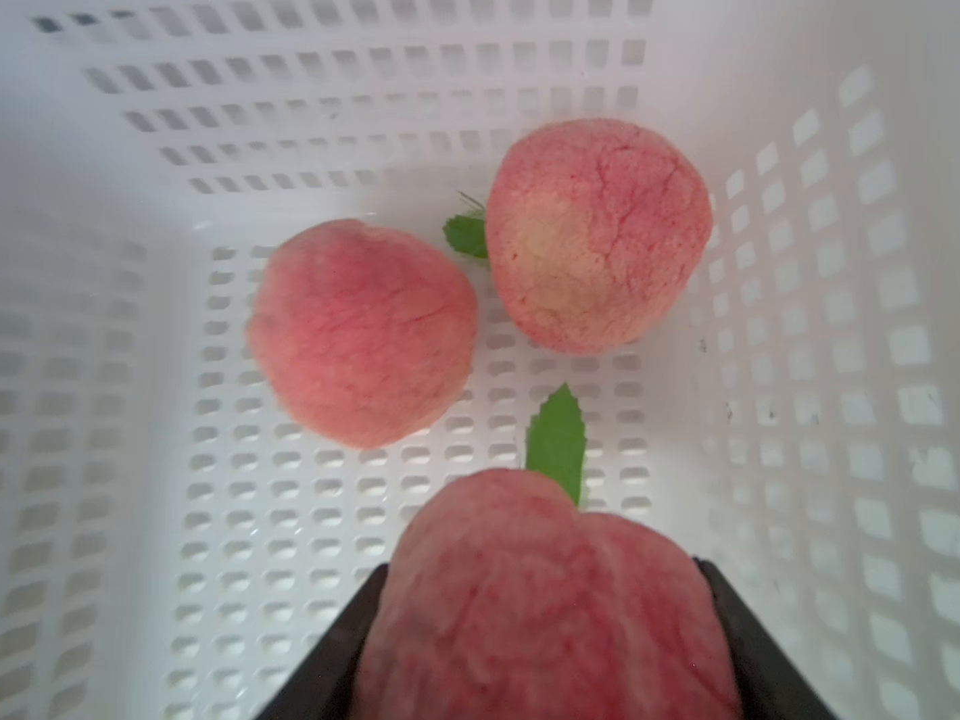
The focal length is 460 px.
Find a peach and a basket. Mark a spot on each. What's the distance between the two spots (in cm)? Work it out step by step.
Peach: at (364, 325), depth ≈ 11.3 cm
Basket: at (161, 94), depth ≈ 14.1 cm
Gap across the image ≈ 9.9 cm
Depth gap = 14.1 - 11.3 = 2.8 cm
Total distance = √(gap across the image² + depth gap²) = √(9.9² + 2.8²) = 10.3 cm
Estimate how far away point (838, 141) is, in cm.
10.4
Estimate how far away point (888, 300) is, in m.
0.095
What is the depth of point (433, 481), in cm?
16.4
